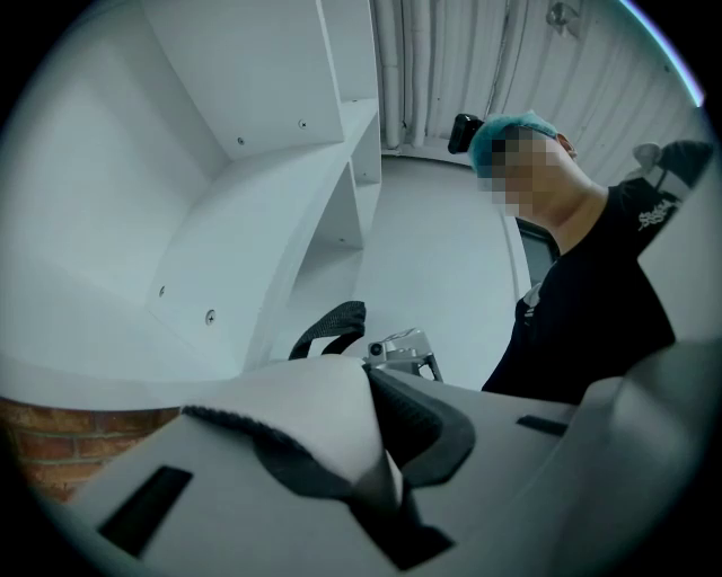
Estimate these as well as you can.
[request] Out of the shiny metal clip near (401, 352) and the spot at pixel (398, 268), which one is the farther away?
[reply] spot at pixel (398, 268)
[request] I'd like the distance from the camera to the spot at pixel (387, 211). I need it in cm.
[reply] 94.6
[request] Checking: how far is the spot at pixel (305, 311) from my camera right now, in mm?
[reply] 412
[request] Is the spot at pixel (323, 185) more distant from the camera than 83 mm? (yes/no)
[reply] yes
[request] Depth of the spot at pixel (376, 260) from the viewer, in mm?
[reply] 827
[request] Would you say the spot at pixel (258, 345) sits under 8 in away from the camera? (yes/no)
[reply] yes
